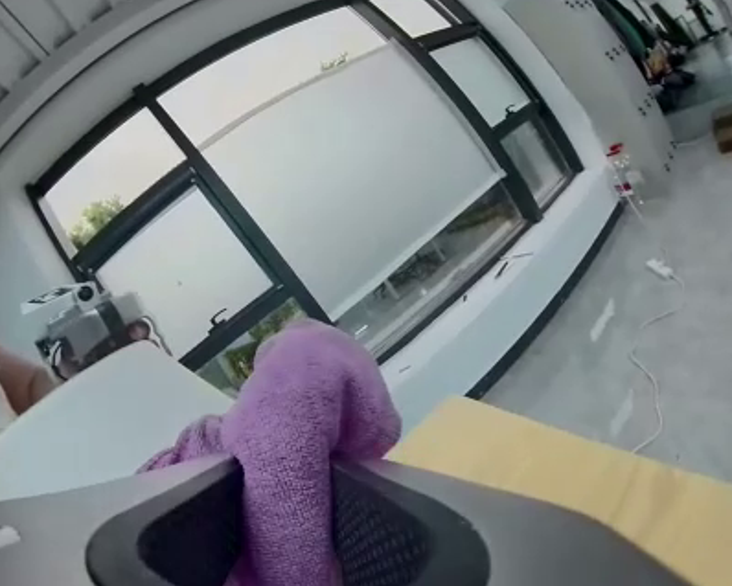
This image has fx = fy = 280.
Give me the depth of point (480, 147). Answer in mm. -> That's 1907 millimeters.
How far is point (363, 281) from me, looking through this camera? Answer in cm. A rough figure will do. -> About 161 centimeters.
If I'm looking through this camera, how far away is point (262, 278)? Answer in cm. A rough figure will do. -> Depth: 140 centimeters.
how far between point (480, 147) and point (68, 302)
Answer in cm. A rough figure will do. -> Roughly 231 centimeters.
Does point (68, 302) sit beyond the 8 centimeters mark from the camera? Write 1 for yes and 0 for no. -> 1
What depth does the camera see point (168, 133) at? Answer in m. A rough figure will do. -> I'd say 1.17 meters.
